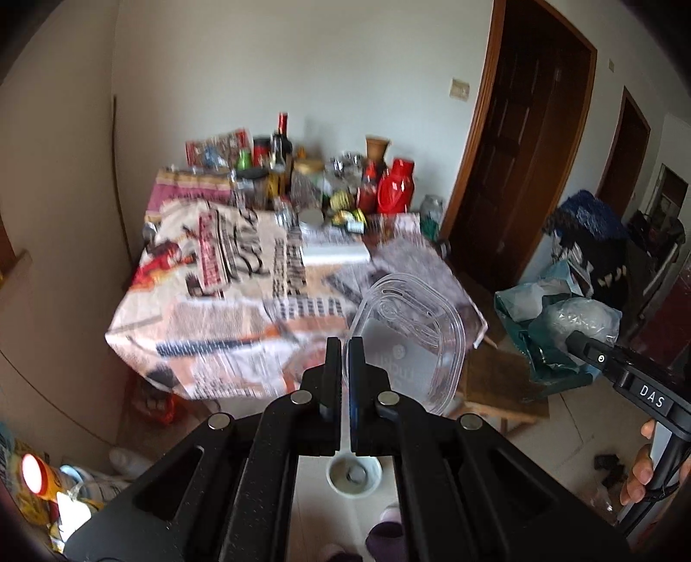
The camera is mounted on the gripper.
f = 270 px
The range from the camera to the point at (431, 212) is 106.9 cm.
The distance between the lens and the point at (410, 124) is 87.9 cm.
The point at (388, 173) and the point at (462, 171) sit about 53.2 cm from each other.
The range from the camera to the point at (462, 171) is 103.3 cm.
The z-distance from the camera to the point at (502, 269) is 171.4 cm.
